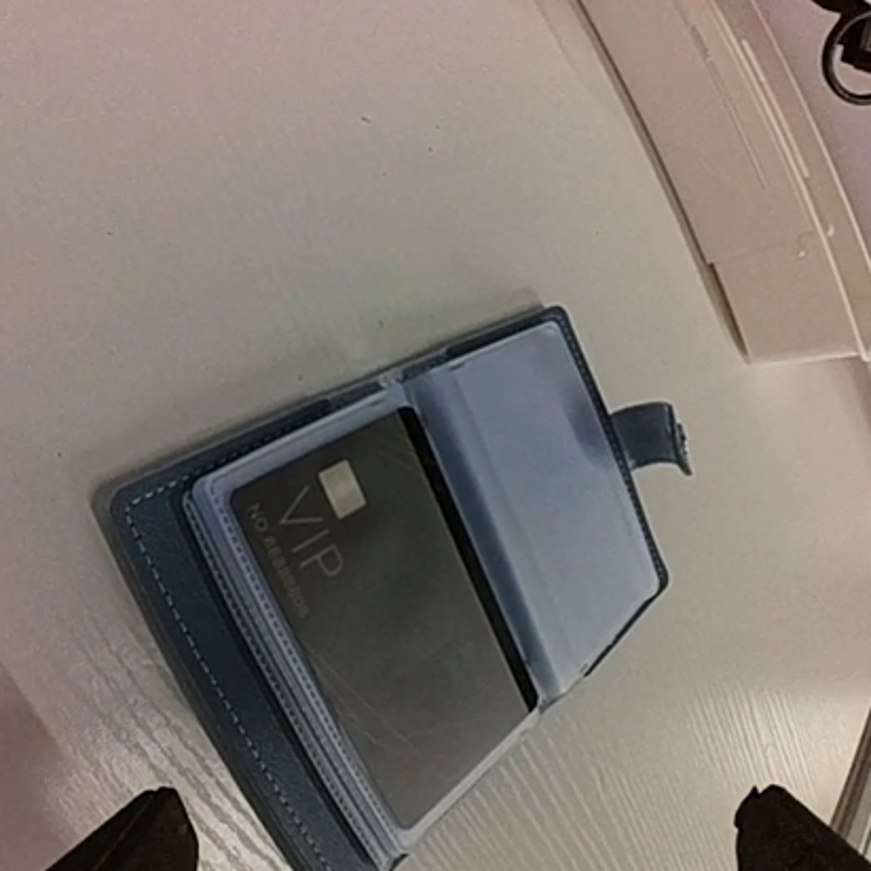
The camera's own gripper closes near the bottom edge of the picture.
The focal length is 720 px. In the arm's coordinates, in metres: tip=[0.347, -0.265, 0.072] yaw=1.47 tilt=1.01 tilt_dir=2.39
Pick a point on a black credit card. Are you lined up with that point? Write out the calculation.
Black credit card: pixel (351, 527)
Spot straight below the gripper: (258, 786)
Error right in the picture ≈ 0.014 m
Error up in the picture ≈ 0.056 m
Picture right, in the arm's axes = (cos(yaw), sin(yaw)) = (cos(1.47), sin(1.47)) = (0.101, 0.995)
Picture up, in the arm's axes = (-sin(yaw), cos(yaw)) = (-0.995, 0.101)
Move = error right × picture right + error up × picture up = 0.014 × (0.101, 0.995) + 0.056 × (-0.995, 0.101) = (-0.054, 0.020) m
New position = tip + move = (0.347, -0.265) + (-0.054, 0.020) = (0.293, -0.245) m
Length of the move = √((-0.054)² + 0.020²) = 0.058 m
Lined up (within 0.02 m)? 0.058 ≥ 0.02, so no
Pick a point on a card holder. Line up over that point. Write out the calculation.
Card holder: pixel (493, 421)
Spot straight below the gripper: (258, 786)
Error right in the picture ≈ 0.059 m
Error up in the picture ≈ 0.091 m
Picture right, in the arm's axes = (cos(yaw), sin(yaw)) = (cos(1.47), sin(1.47)) = (0.101, 0.995)
Picture up, in the arm's axes = (-sin(yaw), cos(yaw)) = (-0.995, 0.101)
Move = error right × picture right + error up × picture up = 0.059 × (0.101, 0.995) + 0.091 × (-0.995, 0.101) = (-0.085, 0.068) m
New position = tip + move = (0.347, -0.265) + (-0.085, 0.068) = (0.262, -0.197) m
Length of the move = √((-0.085)² + 0.068²) = 0.109 m
Already lined up (within 0.02 m)? 0.109 ≥ 0.02, so no
